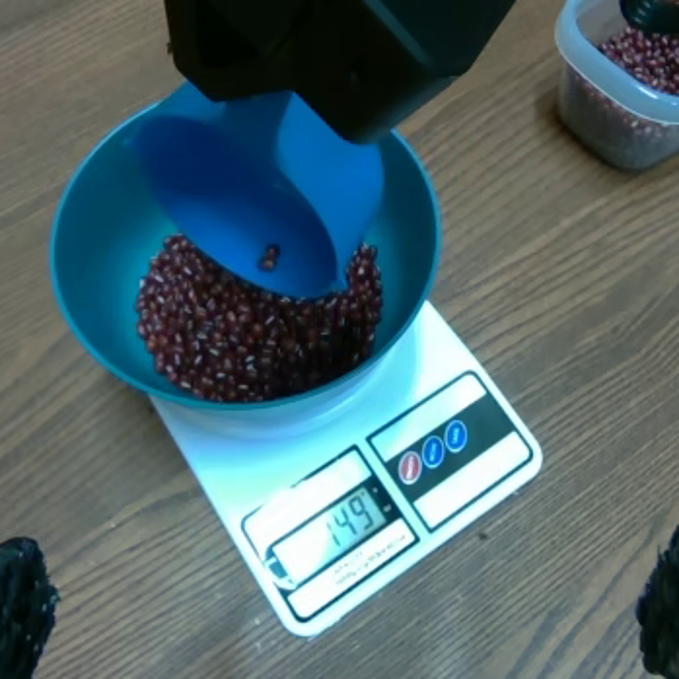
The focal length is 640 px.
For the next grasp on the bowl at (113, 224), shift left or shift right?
Left.
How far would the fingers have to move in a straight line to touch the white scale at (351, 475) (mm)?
Approx. 217 mm.
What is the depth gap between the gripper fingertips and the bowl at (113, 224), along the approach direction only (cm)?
Approx. 23.1 cm.
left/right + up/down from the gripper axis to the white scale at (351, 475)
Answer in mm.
Left: 4 mm, then down: 119 mm.
